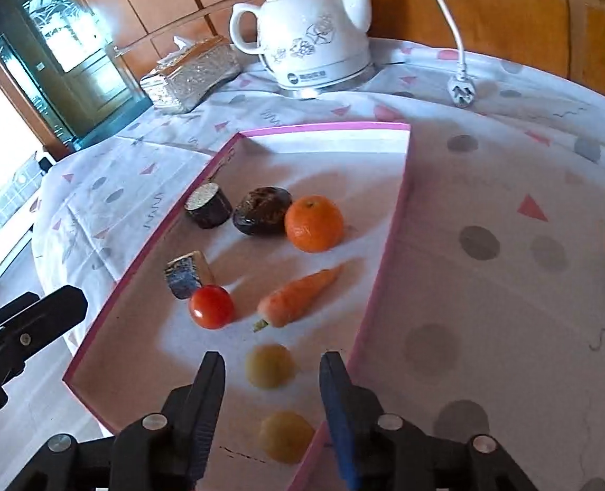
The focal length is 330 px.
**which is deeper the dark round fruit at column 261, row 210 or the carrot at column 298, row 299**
dark round fruit

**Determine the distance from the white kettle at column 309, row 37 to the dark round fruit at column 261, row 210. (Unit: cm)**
26.7

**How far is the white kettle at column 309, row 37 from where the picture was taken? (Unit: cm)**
35.0

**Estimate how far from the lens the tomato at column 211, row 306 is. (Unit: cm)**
19.5

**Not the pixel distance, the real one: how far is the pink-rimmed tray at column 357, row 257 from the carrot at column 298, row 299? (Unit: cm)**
5.3

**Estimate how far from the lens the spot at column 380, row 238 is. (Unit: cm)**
22.0

